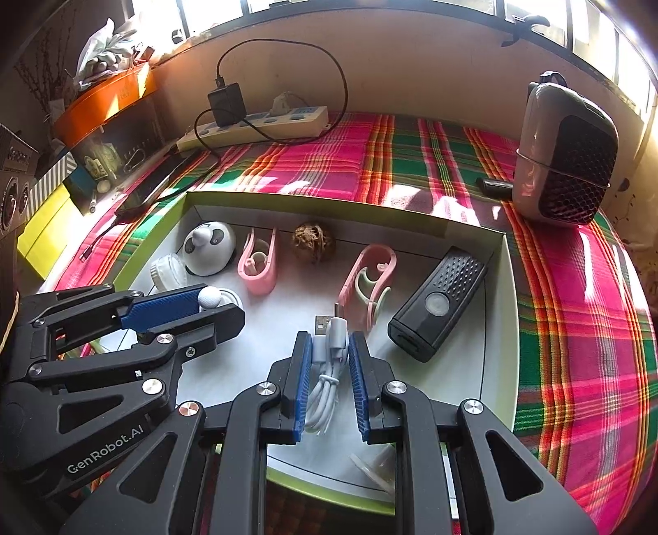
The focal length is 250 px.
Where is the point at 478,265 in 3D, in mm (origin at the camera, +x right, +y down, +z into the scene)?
(85, -6, 125)

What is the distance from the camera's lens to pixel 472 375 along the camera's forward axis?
111 mm

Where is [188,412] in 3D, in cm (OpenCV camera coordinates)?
(-4.2, 4.2, 6.1)

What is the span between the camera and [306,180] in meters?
0.232

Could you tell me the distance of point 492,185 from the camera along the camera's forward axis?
200mm

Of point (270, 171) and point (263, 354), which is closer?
point (263, 354)

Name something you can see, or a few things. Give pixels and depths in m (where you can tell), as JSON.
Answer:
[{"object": "orange bin", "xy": [107, 99]}, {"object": "grey heater", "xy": [566, 157]}, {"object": "coiled white USB cable", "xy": [327, 371]}, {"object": "black remote", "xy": [438, 305], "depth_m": 0.115}]

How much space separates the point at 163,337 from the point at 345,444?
0.309 feet

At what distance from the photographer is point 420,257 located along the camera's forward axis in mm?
157

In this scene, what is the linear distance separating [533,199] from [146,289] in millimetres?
325

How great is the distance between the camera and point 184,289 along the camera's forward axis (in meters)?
0.125

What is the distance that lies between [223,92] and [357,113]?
0.218 metres

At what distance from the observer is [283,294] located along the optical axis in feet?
0.507

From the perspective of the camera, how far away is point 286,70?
32.0cm

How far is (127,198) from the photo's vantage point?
0.263m

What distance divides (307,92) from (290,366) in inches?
17.03

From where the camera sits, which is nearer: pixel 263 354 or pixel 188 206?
pixel 263 354

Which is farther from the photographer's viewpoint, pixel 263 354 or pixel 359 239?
pixel 359 239
